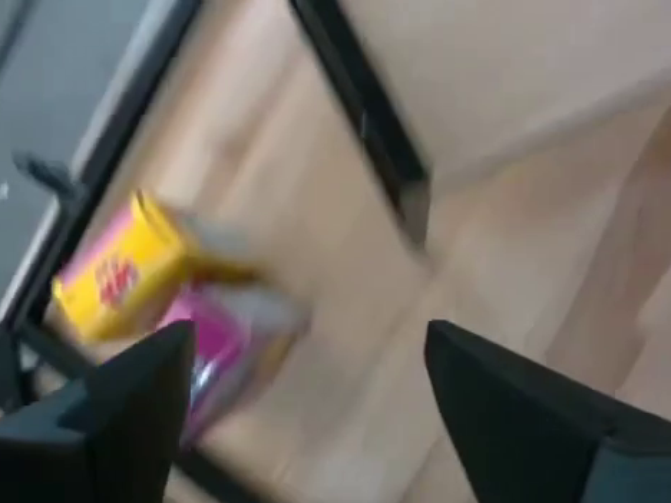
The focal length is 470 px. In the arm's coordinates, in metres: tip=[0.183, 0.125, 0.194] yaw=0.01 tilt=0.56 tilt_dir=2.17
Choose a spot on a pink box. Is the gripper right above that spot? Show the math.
Pink box: at (234, 337)
Going straight down, the gripper lands at: (395, 323)
Gap right in the image ≈ -0.063 m
Gap up in the image ≈ -0.004 m
Image right, in the arm's axes = (cos(yaw), sin(yaw)) = (cos(0.01), sin(0.01)) = (1.000, 0.010)
Image up, in the arm's axes = (-sin(yaw), cos(yaw)) = (-0.010, 1.000)
Move = gap right * image right + gap up * image up = -0.063 * (1.000, 0.010) + (-0.004) * (-0.010, 1.000) = (-0.063, -0.005) m
Target = tip + move = (0.183, 0.125) + (-0.063, -0.005) = (0.120, 0.120) m
Length of the move = sqrt((-0.063)^2 + (-0.005)^2) = 0.063 m
Lined up (within 0.02 m)? 0.063 >= 0.02, so no
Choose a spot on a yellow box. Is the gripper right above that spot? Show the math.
Yellow box: at (116, 272)
Going straight down, the gripper lands at: (395, 323)
Gap right in the image ≈ -0.122 m
Gap up in the image ≈ 0.027 m
Image right, in the arm's axes = (cos(yaw), sin(yaw)) = (cos(0.01), sin(0.01)) = (1.000, 0.010)
Image up, in the arm's axes = (-sin(yaw), cos(yaw)) = (-0.010, 1.000)
Move = gap right * image right + gap up * image up = -0.122 * (1.000, 0.010) + 0.027 * (-0.010, 1.000) = (-0.122, 0.026) m
Target = tip + move = (0.183, 0.125) + (-0.122, 0.026) = (0.061, 0.151) m
Length of the move = sqrt((-0.122)^2 + 0.026^2) = 0.125 m
Lined up (within 0.02 m)? 0.125 >= 0.02, so no
